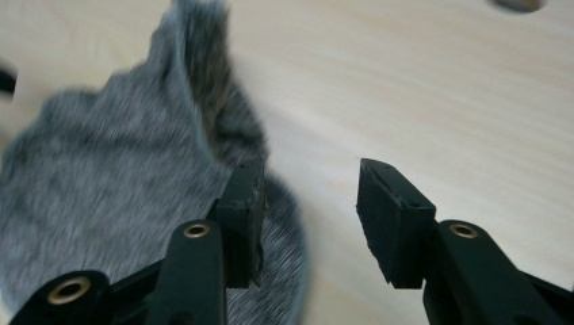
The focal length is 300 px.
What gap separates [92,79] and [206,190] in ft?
0.58

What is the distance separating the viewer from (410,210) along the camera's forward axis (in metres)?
0.07

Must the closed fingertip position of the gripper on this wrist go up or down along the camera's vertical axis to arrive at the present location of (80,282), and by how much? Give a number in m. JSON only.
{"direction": "down", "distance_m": 0.018}

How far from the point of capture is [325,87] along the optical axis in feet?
0.81

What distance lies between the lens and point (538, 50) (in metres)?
0.25

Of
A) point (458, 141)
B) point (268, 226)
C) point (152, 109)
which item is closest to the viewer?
point (268, 226)

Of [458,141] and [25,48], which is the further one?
[25,48]

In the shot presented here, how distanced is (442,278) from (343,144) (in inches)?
6.18

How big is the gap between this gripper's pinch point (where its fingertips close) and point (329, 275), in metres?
0.09

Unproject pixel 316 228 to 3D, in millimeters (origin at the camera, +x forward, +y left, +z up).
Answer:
(187, -19, -42)

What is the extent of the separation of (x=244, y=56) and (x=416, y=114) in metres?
0.16

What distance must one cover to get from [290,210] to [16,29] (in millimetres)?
378

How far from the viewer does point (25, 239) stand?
197 millimetres

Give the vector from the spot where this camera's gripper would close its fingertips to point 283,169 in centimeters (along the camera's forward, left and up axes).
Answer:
(9.8, 1.1, 0.1)

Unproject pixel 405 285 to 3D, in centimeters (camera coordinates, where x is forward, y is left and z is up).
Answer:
(7.6, -3.1, -3.2)

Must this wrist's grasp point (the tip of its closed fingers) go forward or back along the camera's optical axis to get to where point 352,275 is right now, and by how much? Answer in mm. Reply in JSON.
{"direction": "forward", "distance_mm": 59}

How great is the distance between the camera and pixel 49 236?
0.20m

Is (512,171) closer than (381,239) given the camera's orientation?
No

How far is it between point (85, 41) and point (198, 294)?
357 mm

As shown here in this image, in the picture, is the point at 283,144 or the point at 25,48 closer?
the point at 283,144

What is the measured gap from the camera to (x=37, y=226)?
0.20m

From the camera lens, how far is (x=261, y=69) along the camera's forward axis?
0.27 meters

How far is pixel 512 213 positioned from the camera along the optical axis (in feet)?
0.60

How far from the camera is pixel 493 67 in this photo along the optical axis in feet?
0.81

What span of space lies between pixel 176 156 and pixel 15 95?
18.7cm

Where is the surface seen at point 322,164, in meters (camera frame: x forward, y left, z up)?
(0.210, -0.026, -0.002)

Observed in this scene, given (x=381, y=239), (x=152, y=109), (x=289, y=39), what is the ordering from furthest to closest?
1. (x=289, y=39)
2. (x=152, y=109)
3. (x=381, y=239)
